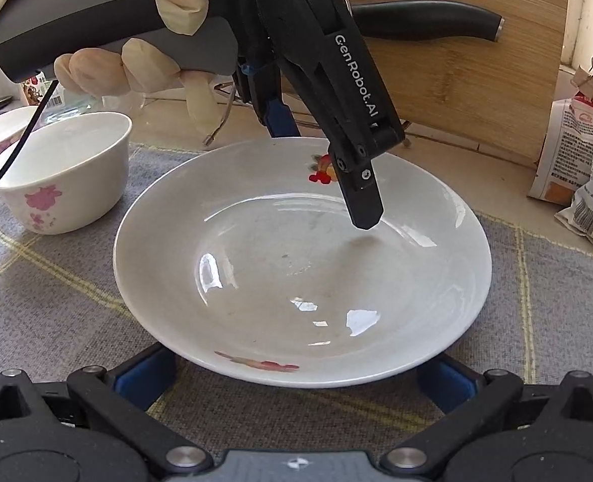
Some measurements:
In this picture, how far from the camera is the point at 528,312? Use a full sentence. The z-distance from the camera to the point at 528,312 is 16.9 cm.
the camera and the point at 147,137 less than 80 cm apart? Yes.
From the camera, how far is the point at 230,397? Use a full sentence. Seen from the camera, the point at 230,397 lies at a depth of 13.5 cm.
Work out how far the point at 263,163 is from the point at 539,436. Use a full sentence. A straight line from the point at 263,163 to the point at 539,436 would be 21.4 cm long.
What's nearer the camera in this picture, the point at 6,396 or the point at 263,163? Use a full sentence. Between the point at 6,396 and the point at 263,163, the one closer to the camera is the point at 6,396.
